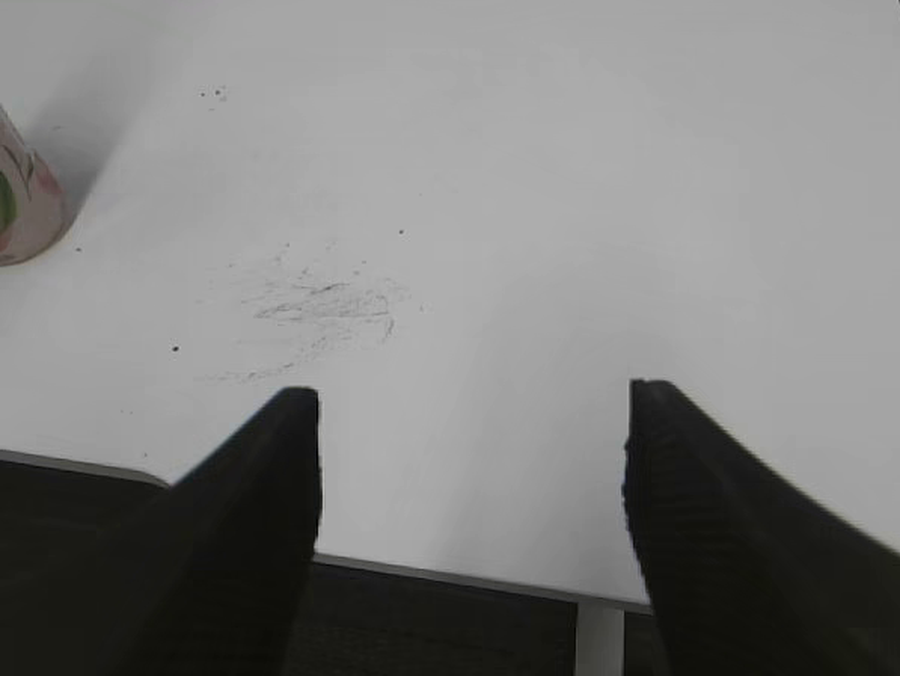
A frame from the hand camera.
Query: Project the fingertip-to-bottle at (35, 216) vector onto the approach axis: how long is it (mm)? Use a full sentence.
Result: The fingertips would come level with the bottle at (35, 216) after a forward move of 289 millimetres.
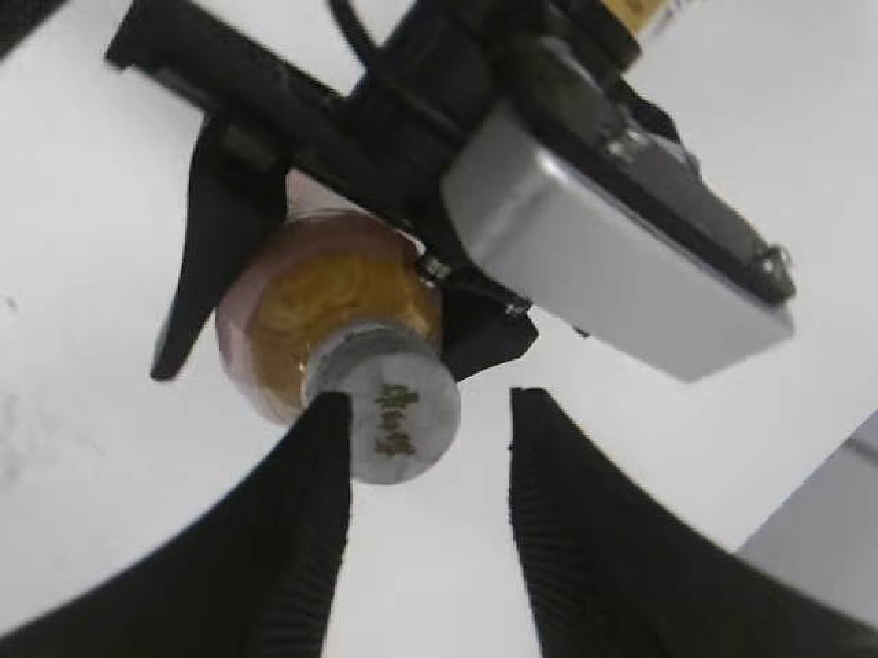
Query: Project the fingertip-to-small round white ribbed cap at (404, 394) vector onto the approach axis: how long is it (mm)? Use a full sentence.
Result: The fingertips would come level with the small round white ribbed cap at (404, 394) after a forward move of 19 millimetres.
